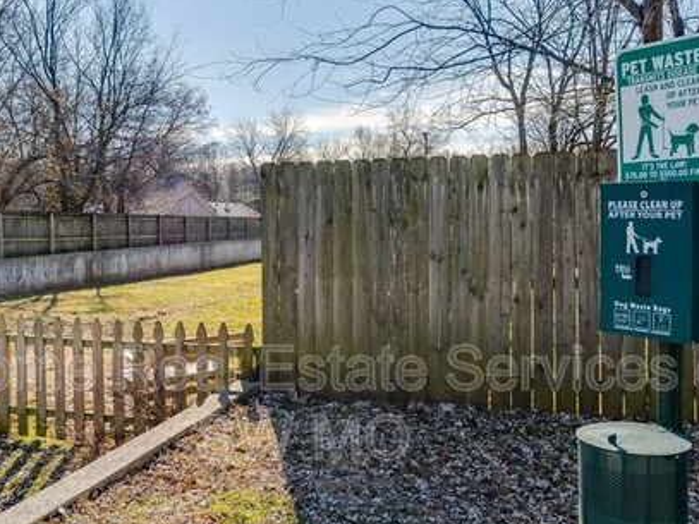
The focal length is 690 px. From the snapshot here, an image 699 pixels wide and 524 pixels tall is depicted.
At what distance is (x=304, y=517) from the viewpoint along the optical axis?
352 cm

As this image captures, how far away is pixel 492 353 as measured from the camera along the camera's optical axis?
207 inches

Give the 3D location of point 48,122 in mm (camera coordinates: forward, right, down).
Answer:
(24408, -10938, -5060)

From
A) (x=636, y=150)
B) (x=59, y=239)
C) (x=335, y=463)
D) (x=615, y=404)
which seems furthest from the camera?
(x=59, y=239)

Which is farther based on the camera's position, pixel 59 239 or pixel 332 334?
pixel 59 239

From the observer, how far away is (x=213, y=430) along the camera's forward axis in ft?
15.8

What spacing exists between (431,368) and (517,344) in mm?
670

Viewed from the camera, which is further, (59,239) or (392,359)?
(59,239)

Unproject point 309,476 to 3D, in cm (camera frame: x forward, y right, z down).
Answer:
(403, -23, 125)

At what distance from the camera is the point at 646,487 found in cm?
220

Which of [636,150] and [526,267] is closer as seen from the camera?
[636,150]

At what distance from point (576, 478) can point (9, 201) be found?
22.7 m

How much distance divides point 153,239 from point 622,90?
23442mm

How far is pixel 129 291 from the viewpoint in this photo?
1745 cm

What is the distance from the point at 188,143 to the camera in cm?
3086

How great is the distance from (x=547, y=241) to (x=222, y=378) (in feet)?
9.07

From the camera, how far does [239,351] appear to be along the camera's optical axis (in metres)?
5.96

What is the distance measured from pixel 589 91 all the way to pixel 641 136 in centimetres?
396

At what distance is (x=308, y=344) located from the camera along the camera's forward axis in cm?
568

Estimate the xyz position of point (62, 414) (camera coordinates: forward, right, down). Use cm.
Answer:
(552, -235, 125)

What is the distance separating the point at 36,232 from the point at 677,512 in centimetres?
1926

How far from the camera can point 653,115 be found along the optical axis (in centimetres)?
254

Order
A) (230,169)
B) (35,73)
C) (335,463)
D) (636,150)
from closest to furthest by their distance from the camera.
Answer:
(636,150) < (335,463) < (35,73) < (230,169)
